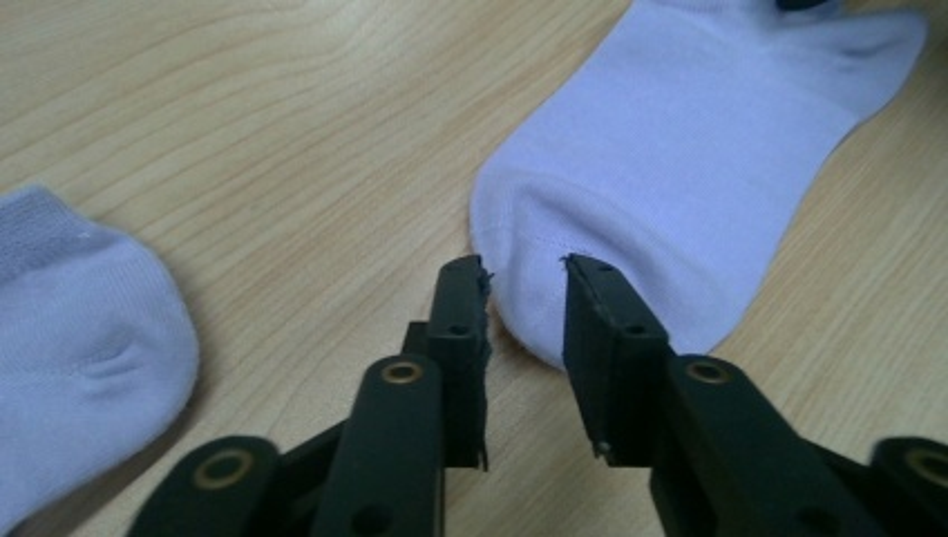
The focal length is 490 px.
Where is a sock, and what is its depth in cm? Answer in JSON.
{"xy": [649, 175], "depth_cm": 13.5}
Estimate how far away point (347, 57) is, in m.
0.16
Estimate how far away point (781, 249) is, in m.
0.14
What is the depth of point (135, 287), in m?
0.11
